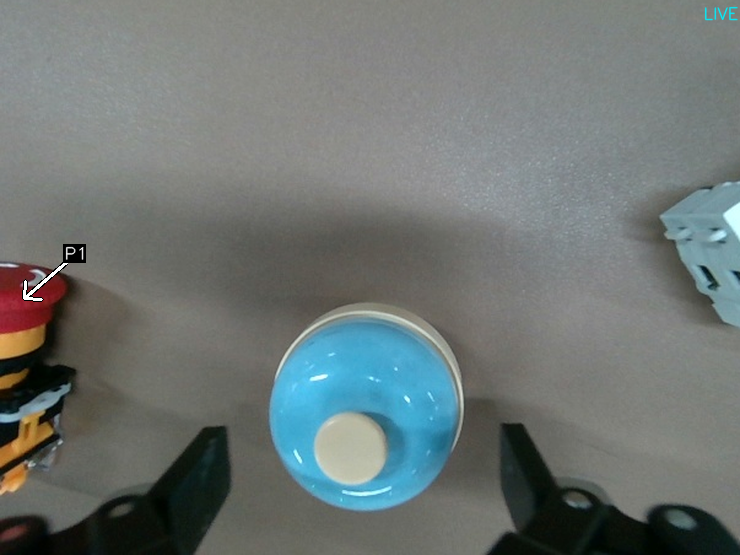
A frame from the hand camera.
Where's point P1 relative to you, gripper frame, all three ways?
The move is 106 mm left, 50 mm up and 9 mm back.
